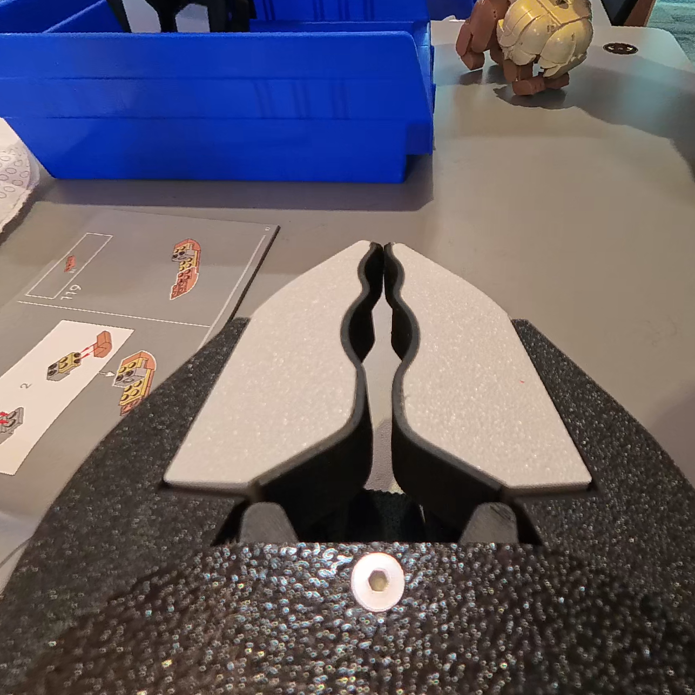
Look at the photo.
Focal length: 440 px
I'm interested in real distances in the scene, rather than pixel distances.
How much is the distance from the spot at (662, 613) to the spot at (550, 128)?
approx 14.5 inches
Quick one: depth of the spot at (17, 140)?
Looks like 13.0 inches.
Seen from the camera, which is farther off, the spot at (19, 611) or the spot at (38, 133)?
I think the spot at (38, 133).
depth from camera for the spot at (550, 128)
About 12.7 inches.
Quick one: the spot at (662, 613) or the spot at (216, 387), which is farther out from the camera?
The spot at (216, 387) is farther.
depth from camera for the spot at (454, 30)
Its depth is about 18.7 inches.
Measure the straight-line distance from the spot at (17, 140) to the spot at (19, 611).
The distance is about 15.3 inches.
